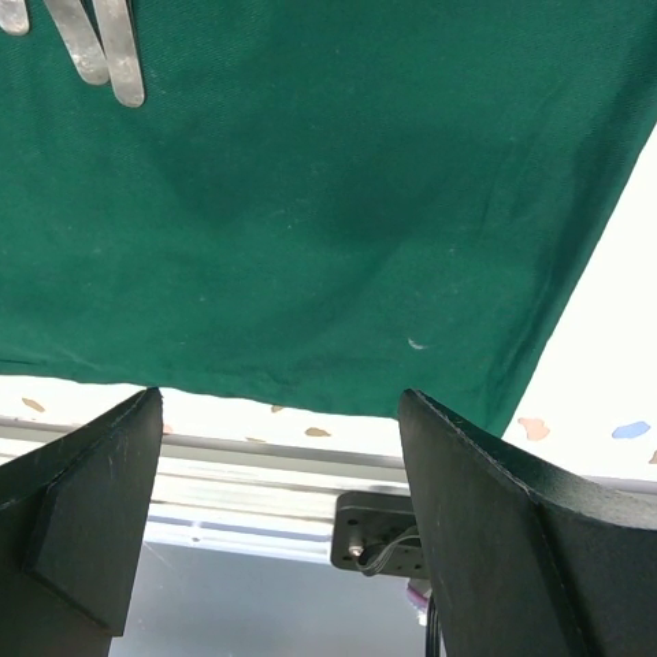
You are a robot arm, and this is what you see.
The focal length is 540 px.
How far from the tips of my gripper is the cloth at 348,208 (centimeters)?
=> 7.3 centimetres
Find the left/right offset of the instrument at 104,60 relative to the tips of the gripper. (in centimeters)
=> left by 5.3 centimetres
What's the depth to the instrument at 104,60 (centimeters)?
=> 16.2 centimetres
